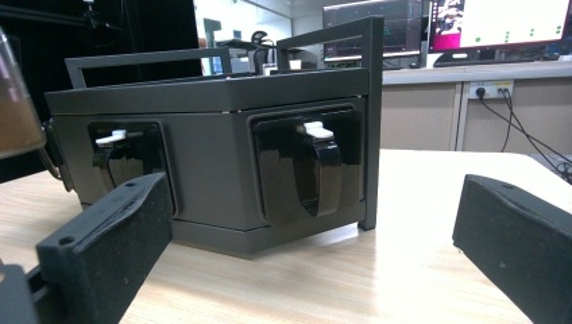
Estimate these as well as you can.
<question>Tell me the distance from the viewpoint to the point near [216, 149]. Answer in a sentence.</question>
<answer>Relative to the camera, the point near [216, 149] sits at a depth of 5.4 inches.</answer>
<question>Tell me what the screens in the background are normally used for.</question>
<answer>Displaying a computer's output</answer>
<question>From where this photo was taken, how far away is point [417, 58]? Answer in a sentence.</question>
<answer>Point [417, 58] has a depth from the camera of 79.4 inches.</answer>
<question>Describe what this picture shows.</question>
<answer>A black appliance-like box with glossy front panels and handles sits on a light wooden table between dark gripper jaws, with monitors on a desk in the background.</answer>
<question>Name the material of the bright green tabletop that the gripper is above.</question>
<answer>The tabletop isn't bright green; it's a light wood colour.</answer>
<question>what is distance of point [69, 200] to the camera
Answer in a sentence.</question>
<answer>The distance between the lens and point [69, 200] is 13.2 inches.</answer>
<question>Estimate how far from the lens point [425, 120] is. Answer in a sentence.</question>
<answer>The depth of point [425, 120] is 66.9 inches.</answer>
